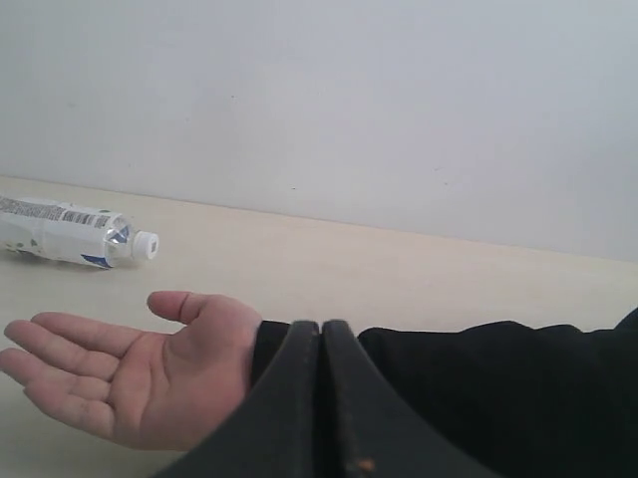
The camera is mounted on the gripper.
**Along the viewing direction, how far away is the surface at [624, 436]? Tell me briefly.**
Somewhere near 8.1 inches.

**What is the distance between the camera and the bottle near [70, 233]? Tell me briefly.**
20.5 inches.

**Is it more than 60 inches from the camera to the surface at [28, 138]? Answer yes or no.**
no

